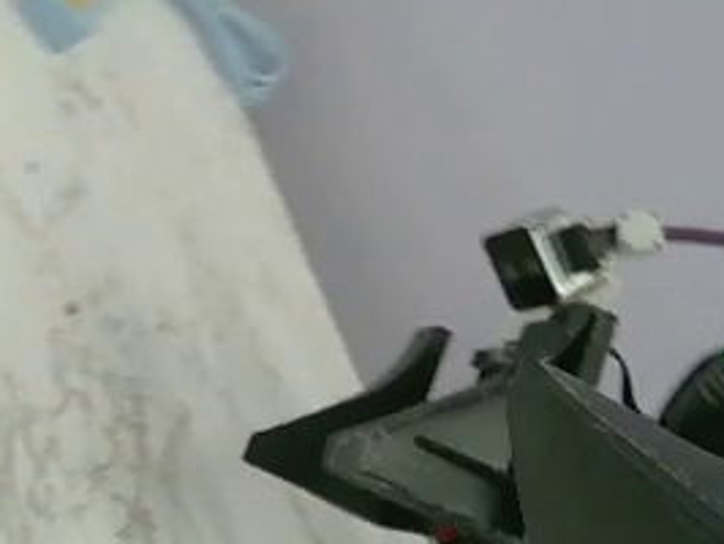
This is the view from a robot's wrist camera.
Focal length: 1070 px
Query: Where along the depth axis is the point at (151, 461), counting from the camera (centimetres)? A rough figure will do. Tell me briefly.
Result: Roughly 54cm from the viewpoint.
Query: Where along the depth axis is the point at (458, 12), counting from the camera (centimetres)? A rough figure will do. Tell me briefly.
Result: Roughly 91cm from the viewpoint.
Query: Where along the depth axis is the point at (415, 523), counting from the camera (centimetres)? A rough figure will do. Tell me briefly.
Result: Roughly 48cm from the viewpoint.
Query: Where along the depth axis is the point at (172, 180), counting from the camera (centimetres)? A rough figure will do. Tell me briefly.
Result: Roughly 71cm from the viewpoint.
